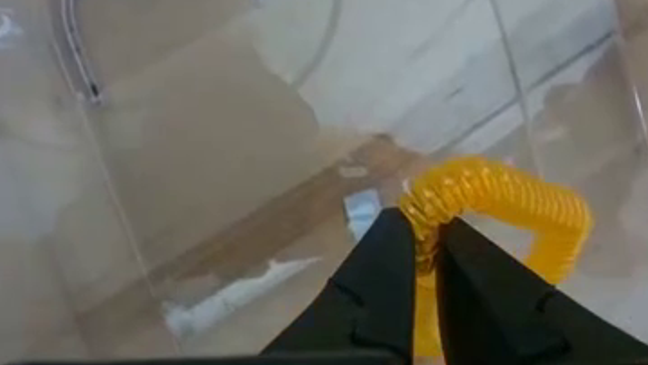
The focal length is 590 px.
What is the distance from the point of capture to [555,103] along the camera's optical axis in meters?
0.167

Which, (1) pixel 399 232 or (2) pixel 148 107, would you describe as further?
(2) pixel 148 107

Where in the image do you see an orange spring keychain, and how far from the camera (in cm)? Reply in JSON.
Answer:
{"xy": [504, 199], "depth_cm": 10.9}

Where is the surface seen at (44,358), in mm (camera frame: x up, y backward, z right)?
(-42, -151, -67)

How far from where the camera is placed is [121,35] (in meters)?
0.140

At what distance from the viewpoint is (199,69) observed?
0.145m

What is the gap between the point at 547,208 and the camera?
4.56 inches

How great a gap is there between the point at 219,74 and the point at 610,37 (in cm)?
11.7

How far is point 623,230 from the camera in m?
0.179

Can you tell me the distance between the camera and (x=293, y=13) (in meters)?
0.148

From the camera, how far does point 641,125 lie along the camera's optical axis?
0.175m

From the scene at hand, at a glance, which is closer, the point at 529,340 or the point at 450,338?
the point at 529,340

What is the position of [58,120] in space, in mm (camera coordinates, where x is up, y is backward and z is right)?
(15, -140, -61)

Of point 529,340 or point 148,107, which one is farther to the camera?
point 148,107

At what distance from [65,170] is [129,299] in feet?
0.113

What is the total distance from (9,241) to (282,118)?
69mm

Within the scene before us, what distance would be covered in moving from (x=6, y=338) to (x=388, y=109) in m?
0.107

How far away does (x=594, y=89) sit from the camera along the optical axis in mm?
170
